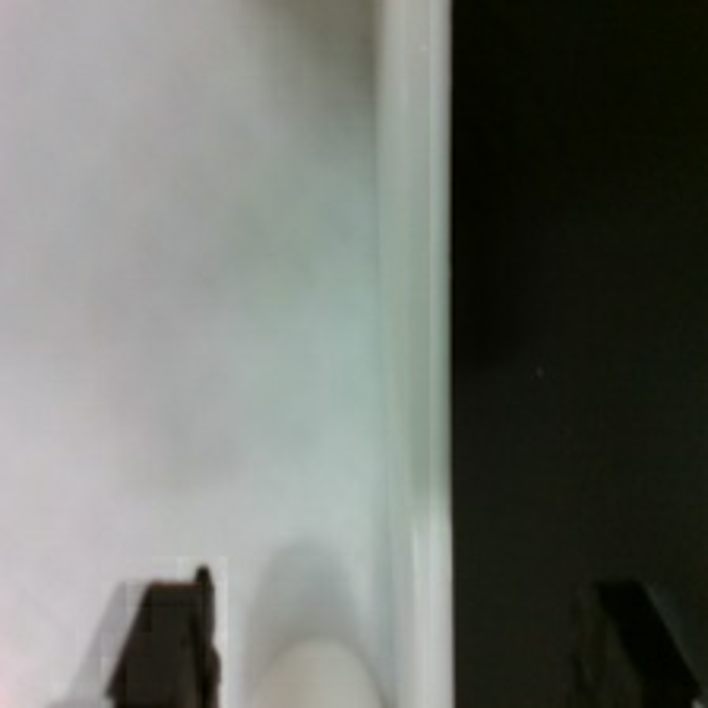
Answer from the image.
[request] Depth estimate for the spot at pixel (450, 507), please. Tell me briefly.
[reply] Around 11.4 cm.
[request] How far off is the spot at pixel (355, 652) from the spot at pixel (175, 532)? Tell me briefly.
[reply] Roughly 4.2 cm.
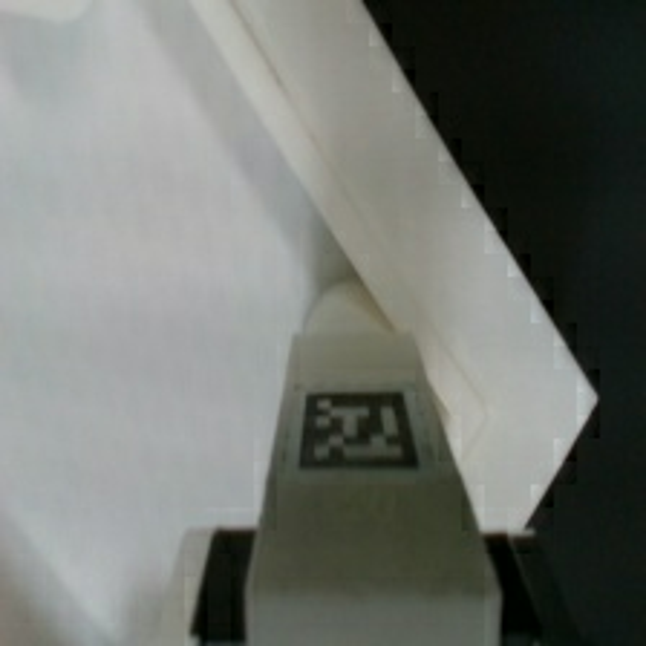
[request] Depth estimate for the spot at pixel (569, 601), please. Tell me briefly.
[reply] Around 15.8 cm.
[request] How far off is the spot at pixel (154, 278) from the spot at pixel (416, 390)? Tell me briefly.
[reply] Roughly 9.5 cm.
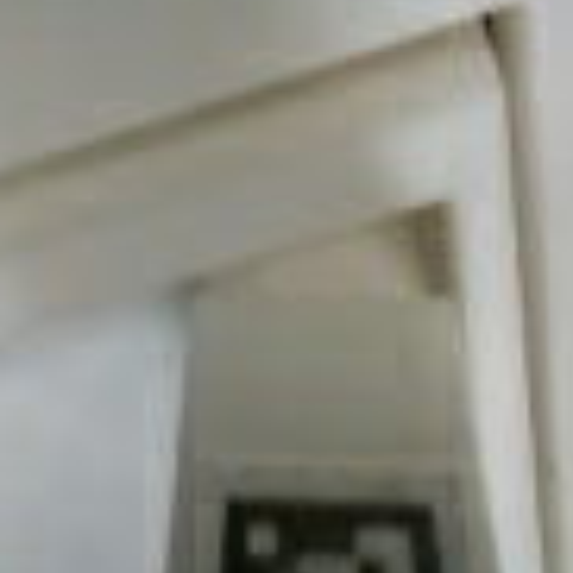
[request] Depth estimate for the spot at pixel (550, 393), please. Tell me briefly.
[reply] Around 11.9 cm.
[request] How far off is the spot at pixel (47, 393) from the spot at pixel (550, 393)? Tell me briefly.
[reply] Roughly 7.2 cm.
